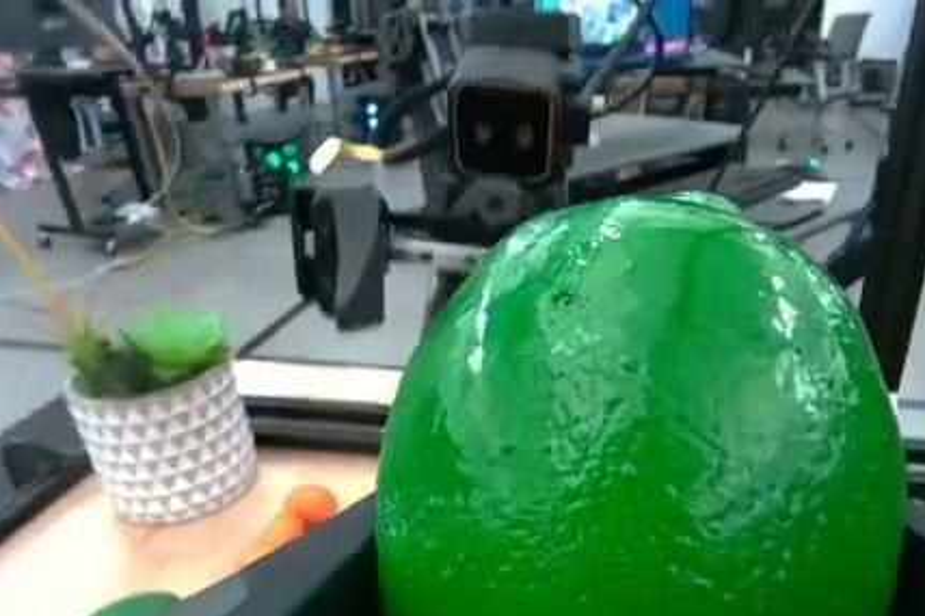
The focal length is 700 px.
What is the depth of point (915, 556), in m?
0.083
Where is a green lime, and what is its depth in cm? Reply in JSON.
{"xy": [645, 467], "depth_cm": 6.8}
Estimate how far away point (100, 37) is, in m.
3.690
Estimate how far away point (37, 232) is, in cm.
429.9
